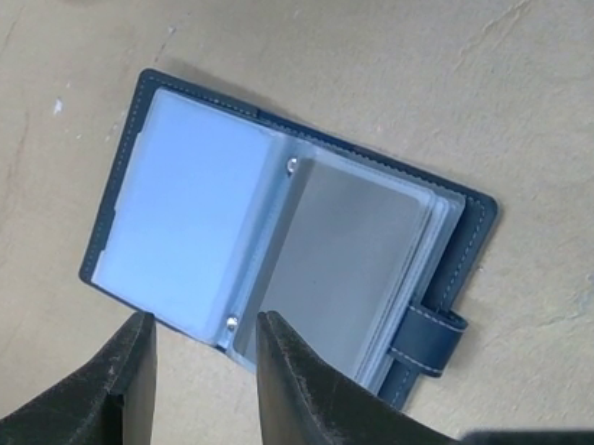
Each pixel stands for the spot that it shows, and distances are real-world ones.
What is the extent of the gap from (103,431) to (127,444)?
1.4 cm

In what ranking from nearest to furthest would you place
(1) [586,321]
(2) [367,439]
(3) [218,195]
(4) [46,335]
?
(2) [367,439] < (1) [586,321] < (3) [218,195] < (4) [46,335]

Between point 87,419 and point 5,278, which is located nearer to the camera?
point 87,419

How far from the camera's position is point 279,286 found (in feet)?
0.82

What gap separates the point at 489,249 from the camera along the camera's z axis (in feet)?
0.76

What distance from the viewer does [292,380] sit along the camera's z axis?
9.8 cm

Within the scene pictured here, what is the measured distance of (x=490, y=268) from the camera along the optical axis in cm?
23.0

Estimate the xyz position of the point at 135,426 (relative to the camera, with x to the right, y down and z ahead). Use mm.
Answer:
(-27, 34, 99)

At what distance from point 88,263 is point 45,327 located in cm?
6.8

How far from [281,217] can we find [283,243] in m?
0.01

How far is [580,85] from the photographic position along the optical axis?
22.0 centimetres

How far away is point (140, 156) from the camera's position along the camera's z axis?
272mm

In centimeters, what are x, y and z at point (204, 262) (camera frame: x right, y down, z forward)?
(-4.0, 1.7, 26.4)

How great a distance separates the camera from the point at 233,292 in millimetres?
260

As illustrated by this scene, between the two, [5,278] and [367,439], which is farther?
[5,278]

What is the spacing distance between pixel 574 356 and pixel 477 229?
0.05 m

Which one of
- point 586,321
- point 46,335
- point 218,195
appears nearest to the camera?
point 586,321

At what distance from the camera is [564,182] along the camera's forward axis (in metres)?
0.22

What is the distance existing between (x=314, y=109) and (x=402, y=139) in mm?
39

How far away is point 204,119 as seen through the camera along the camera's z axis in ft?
0.86

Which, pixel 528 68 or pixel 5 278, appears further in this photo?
pixel 5 278

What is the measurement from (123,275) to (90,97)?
98 mm

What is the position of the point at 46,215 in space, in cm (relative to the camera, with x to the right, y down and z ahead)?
(-13.5, -0.4, 32.4)
